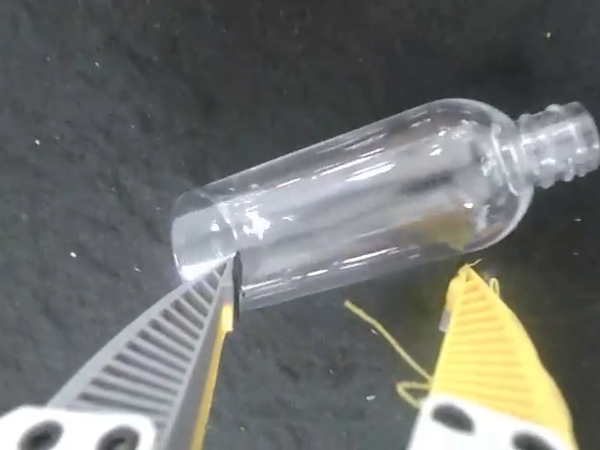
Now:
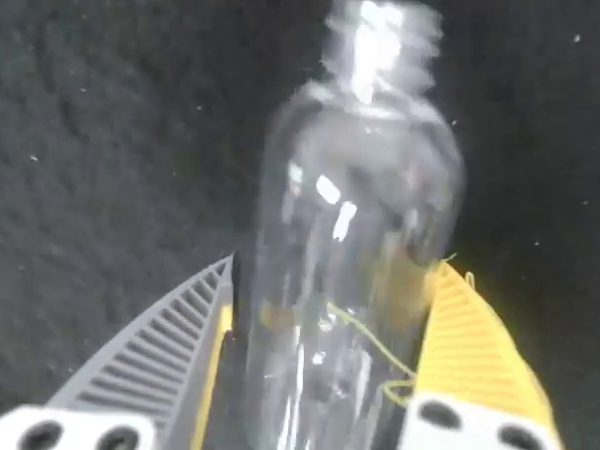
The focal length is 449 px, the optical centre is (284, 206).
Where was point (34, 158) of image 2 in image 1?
[135, 267]
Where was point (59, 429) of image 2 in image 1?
on the gripper
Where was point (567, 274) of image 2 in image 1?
out of view
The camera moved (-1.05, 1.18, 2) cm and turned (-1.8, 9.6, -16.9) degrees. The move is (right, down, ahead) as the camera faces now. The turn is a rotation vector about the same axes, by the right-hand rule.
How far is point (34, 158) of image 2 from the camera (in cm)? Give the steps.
In image 1: (135, 267)
Lens distortion: small
With the camera's turn undone = (135, 267) rotated by (1.8, -9.6, 16.9) degrees = (37, 196)
Disparity in y = 196 - 158 = 38 px
Pixels from centre = 196 - 206 = -10 px
Depth = (focal length * move down - pixels from centre * move ahead) / disparity = (449 * 1.18 - (-10) * 2) / 38 = (529.82 - (-20)) / 38 = 549.82 / 38 = 14.5 cm
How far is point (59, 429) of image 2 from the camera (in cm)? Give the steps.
In image 1: it moves with the camera, so can't triangulate
Depth ≈ 7.1 cm
